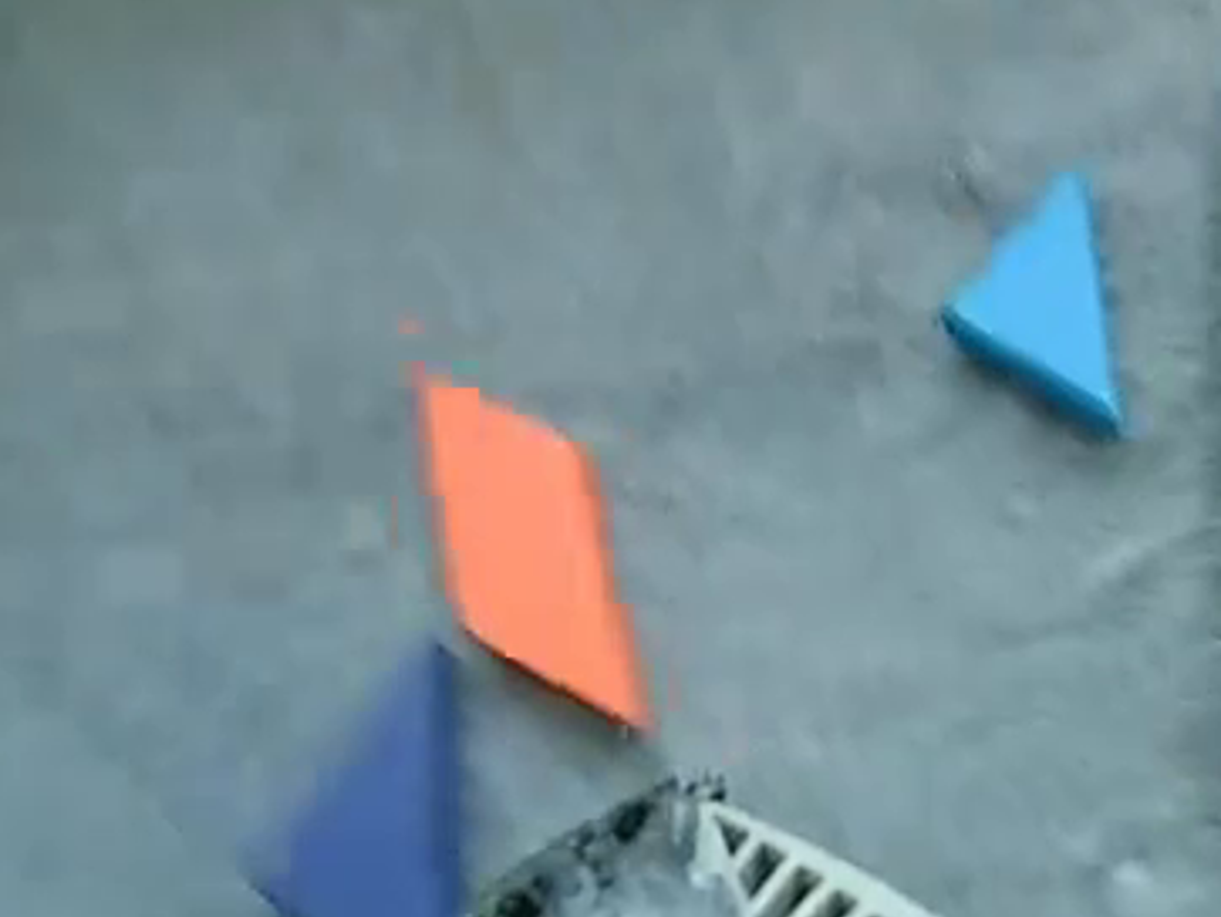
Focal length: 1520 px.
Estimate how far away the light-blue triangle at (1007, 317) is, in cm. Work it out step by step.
True size ~ 2.3 cm
Edge pixels: (947, 327), (1100, 302)
Size in the image = sqrt((1100 - 947)**2 + (327 - 302)**2) = 155 px
Depth = focal length * true size / size in the image = 1520 * 2.3 / 155 = 22.6 cm
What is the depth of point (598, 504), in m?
0.25
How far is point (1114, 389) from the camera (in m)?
0.23
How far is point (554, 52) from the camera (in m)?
0.29
